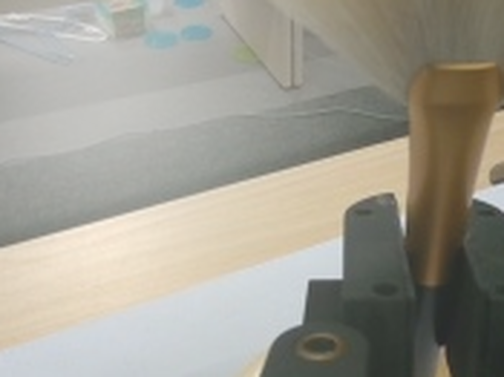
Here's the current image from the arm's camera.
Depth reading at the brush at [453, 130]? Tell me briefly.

Roughly 3.1 inches.

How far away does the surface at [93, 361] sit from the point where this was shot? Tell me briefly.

Somewhere near 12.4 inches.

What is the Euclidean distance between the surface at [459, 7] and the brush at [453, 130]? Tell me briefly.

About 0.6 inches apart.

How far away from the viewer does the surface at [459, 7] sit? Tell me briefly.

Maybe 2.8 inches.

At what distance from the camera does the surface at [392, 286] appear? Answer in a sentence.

It's roughly 3.2 inches from the lens.

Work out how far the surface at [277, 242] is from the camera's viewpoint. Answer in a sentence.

It's roughly 15.6 inches from the lens.

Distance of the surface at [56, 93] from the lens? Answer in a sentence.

I'd say 70.4 inches.

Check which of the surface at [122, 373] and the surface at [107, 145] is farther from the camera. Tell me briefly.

the surface at [107, 145]

